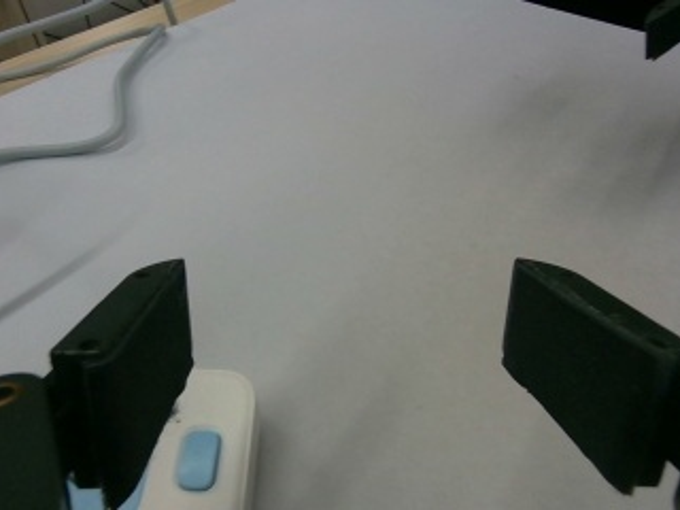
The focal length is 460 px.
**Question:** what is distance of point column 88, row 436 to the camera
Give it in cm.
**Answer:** Approximately 6.5 cm.

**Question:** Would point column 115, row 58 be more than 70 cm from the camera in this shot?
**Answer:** No.

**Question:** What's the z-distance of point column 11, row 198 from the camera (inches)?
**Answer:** Approximately 10.4 in.

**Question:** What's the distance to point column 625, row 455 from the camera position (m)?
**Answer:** Approximately 0.074 m.

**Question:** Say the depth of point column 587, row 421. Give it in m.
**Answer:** Approximately 0.080 m.

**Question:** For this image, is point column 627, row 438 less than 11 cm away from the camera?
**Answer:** Yes.

